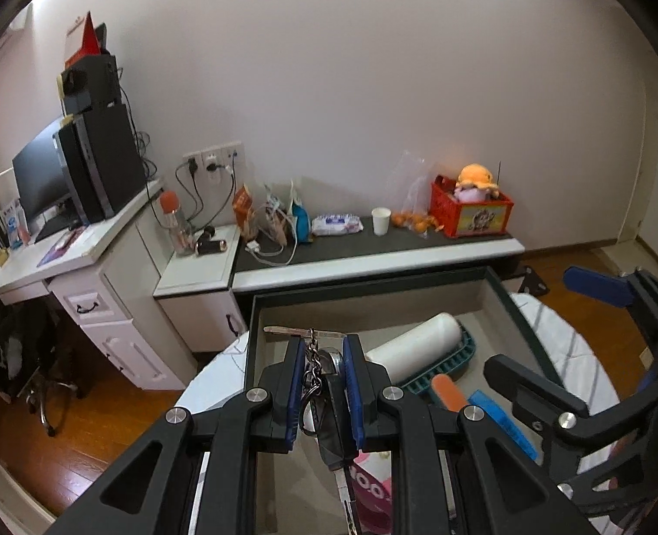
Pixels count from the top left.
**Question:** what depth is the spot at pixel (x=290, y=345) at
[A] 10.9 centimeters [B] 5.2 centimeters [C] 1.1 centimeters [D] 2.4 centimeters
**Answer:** A

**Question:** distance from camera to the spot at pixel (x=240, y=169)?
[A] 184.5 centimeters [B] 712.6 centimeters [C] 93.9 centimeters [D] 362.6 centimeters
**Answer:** C

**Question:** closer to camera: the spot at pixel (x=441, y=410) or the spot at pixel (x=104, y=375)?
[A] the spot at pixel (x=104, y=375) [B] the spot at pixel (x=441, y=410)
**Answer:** B

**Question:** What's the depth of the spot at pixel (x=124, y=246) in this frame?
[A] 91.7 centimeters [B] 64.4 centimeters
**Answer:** B

